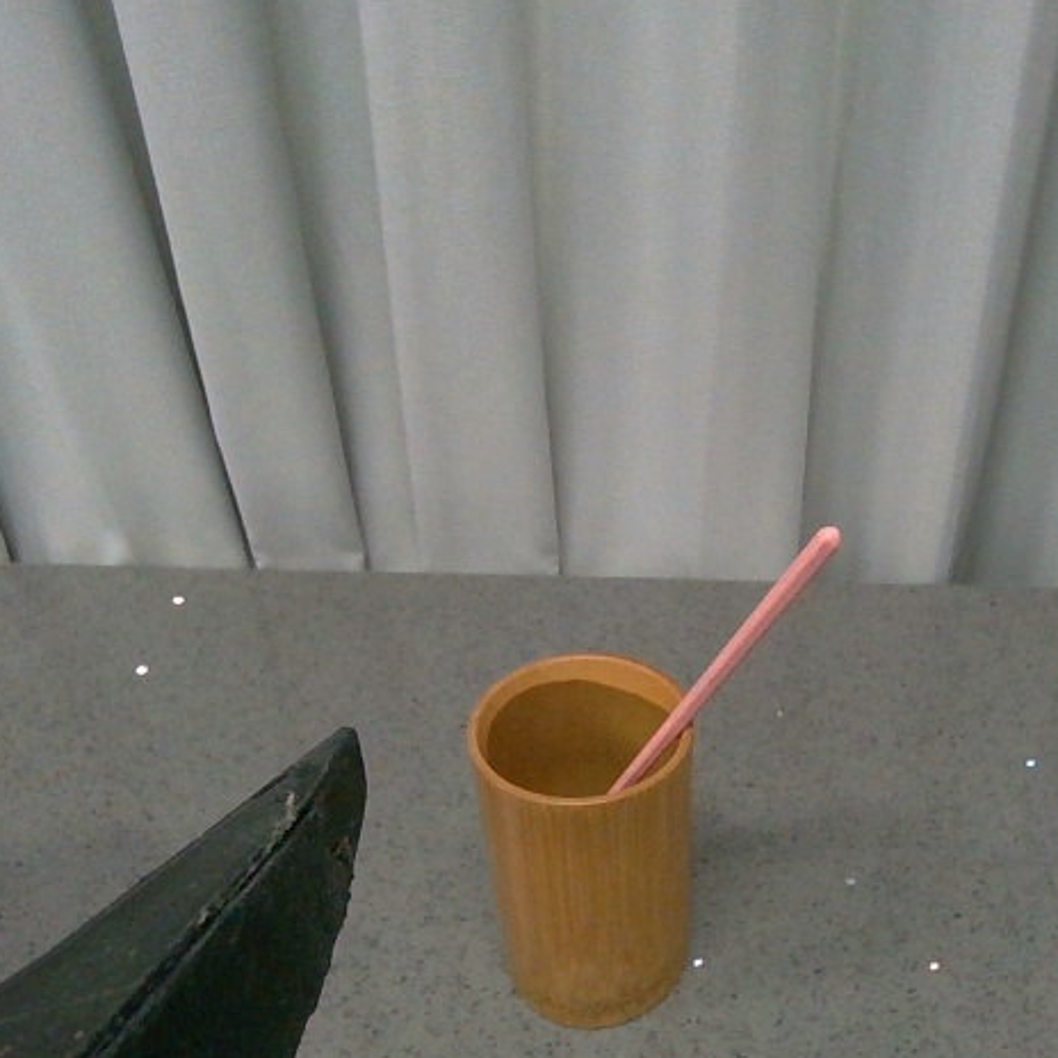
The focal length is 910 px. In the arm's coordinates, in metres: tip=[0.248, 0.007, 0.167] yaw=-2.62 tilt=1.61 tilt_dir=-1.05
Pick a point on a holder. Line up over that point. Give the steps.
Holder: at (580, 842)
Spot straight below the gripper: below the image
Gap right in the image ≈ -0.034 m
Gap up in the image ≈ 0.143 m
Image right, in the arm's axes = (cos(yaw), sin(yaw)) = (cos(-2.62), sin(-2.62)) = (-0.867, -0.498)
Image up, in the arm's axes = (-sin(yaw), cos(yaw)) = (0.498, -0.867)
Move = gap right × image right + gap up × image up = -0.034 × (-0.867, -0.498) + 0.143 × (0.498, -0.867) = (0.101, -0.107) m
Goal = tip + move = (0.248, 0.007) + (0.101, -0.107) = (0.349, -0.100) m
Length of the move = √(0.101² + (-0.107)²) = 0.147 m
Lined up before the move (within 0.02 m)? 0.147 ≥ 0.02, so no
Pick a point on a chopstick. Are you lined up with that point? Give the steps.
Chopstick: at (733, 657)
Spot straight below the gripper: below the image
Gap right in the image ≈ 0.018 m
Gap up in the image ≈ 0.171 m
Image right, in the arm's axes = (cos(yaw), sin(yaw)) = (cos(-2.62), sin(-2.62)) = (-0.867, -0.498)
Image up, in the arm's axes = (-sin(yaw), cos(yaw)) = (0.498, -0.867)
Move = gap right × image right + gap up × image up = 0.018 × (-0.867, -0.498) + 0.171 × (0.498, -0.867) = (0.070, -0.157) m
Goal = tip + move = (0.248, 0.007) + (0.070, -0.157) = (0.318, -0.150) m
Length of the move = √(0.070² + (-0.157)²) = 0.172 m
Lined up (within 0.02 m)? 0.172 ≥ 0.02, so no
